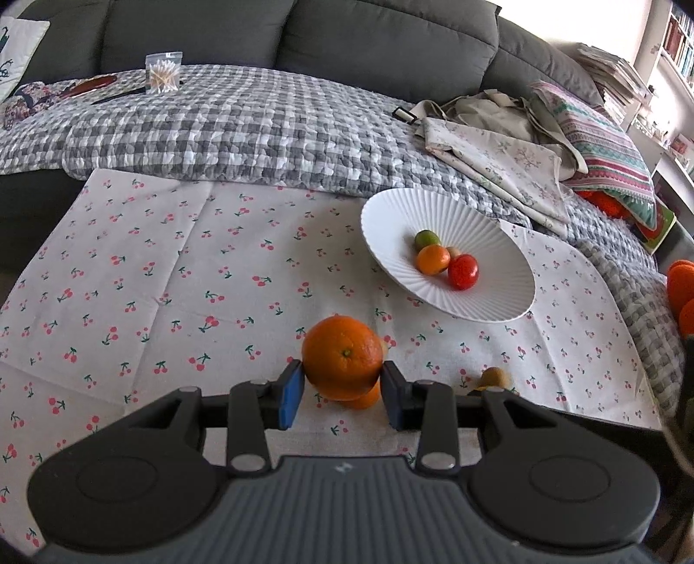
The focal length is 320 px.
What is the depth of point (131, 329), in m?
0.228
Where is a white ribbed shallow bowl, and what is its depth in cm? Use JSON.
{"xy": [394, 216], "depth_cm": 37.5}
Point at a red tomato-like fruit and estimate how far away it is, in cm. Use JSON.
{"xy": [463, 271], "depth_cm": 32.5}
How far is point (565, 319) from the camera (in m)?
0.361
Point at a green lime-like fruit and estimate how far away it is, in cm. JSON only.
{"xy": [425, 237], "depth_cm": 35.6}
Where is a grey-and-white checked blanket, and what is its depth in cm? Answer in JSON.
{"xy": [244, 124], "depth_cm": 38.4}
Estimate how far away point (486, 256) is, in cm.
37.9
